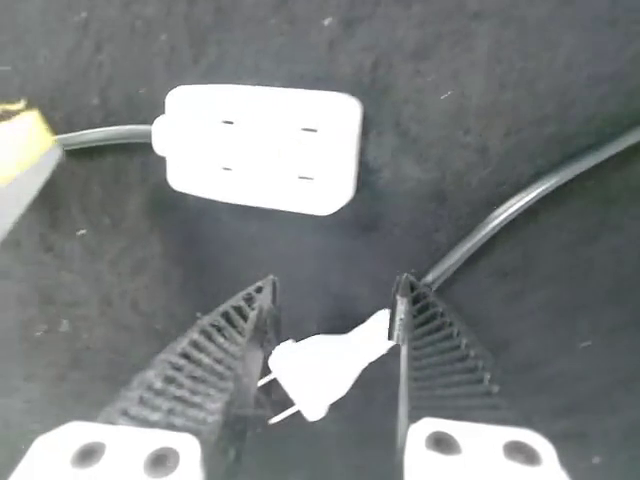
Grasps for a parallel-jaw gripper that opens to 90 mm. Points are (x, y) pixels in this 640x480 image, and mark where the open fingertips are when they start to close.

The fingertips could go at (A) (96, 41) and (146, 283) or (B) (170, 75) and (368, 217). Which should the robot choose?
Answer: B

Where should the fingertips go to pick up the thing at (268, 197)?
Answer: [[253, 48], [253, 235]]

